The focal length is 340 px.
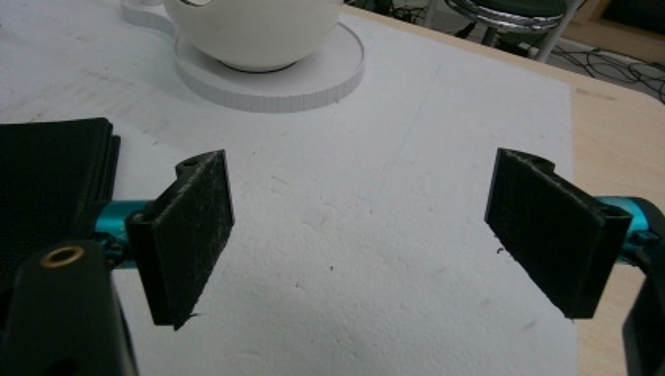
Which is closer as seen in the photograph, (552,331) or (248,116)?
(552,331)

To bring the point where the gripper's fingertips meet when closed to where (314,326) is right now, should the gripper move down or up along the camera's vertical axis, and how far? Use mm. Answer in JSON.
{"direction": "down", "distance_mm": 57}

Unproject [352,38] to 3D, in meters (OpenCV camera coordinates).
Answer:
(0.019, -0.144, 0.328)

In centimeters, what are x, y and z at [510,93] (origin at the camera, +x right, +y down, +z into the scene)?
(16.3, -8.7, 31.1)

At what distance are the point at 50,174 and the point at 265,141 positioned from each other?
0.394ft

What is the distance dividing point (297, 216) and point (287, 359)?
0.076m

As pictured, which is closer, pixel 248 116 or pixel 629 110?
pixel 248 116

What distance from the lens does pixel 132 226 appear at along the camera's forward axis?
7.0 centimetres

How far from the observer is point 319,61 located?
0.957 ft

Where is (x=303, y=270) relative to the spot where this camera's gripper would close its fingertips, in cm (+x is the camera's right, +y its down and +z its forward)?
(-2.3, 3.6, 6.2)

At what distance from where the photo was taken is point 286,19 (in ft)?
0.727

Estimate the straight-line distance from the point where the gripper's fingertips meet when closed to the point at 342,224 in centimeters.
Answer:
8.4

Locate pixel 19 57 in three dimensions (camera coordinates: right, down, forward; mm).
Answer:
(-253, -106, 275)

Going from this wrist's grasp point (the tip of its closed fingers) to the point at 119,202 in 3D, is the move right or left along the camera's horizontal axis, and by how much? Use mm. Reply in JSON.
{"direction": "left", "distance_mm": 62}

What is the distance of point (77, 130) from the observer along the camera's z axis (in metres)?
0.202

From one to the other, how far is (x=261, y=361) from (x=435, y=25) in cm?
202.9

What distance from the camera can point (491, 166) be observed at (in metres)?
0.241

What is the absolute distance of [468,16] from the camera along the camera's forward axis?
88.2 centimetres

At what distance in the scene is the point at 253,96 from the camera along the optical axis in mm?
251

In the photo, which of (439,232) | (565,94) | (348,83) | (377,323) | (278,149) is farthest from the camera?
(565,94)

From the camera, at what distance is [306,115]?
26.0 centimetres

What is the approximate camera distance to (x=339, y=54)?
1.002 ft

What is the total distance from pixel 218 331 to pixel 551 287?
0.428 feet

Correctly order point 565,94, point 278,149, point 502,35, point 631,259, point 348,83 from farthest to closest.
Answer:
point 502,35 → point 565,94 → point 348,83 → point 278,149 → point 631,259

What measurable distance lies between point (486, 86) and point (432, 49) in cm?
7.6

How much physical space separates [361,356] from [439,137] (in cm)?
17.1
